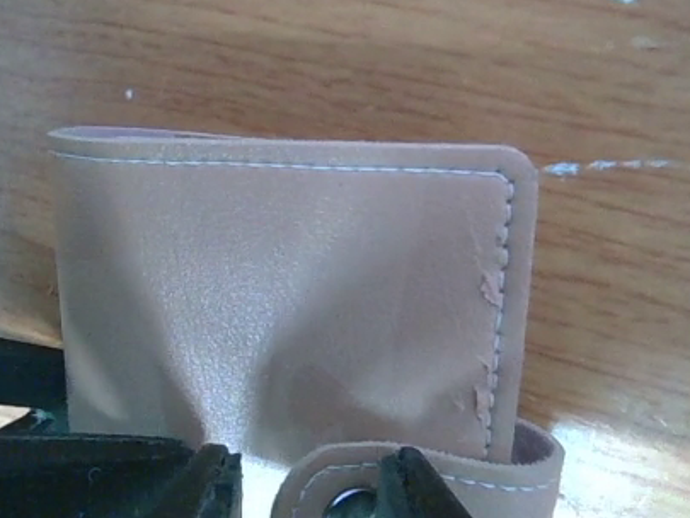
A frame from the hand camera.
> what is distance of pixel (438, 92) to the camera
Options: 10.1 cm | 5.1 cm
10.1 cm
> what is distance of pixel (510, 477) to the camera
Options: 19.3 cm | 2.1 cm | 9.2 cm | 4.4 cm
9.2 cm
> what is distance of pixel (91, 280) to the camera
Options: 16.8 cm | 6.0 cm | 10.0 cm | 28.3 cm
10.0 cm
> what is distance of pixel (586, 418) to the camera
Options: 21.1 cm | 11.0 cm | 5.7 cm | 3.0 cm
11.0 cm
> what is distance of pixel (493, 353) to the camera
Options: 9.0 cm | 41.8 cm | 25.1 cm | 15.0 cm
9.0 cm
> what is distance of pixel (350, 96) to the camera
Options: 6.8 cm | 16.2 cm | 10.5 cm | 25.0 cm
10.5 cm
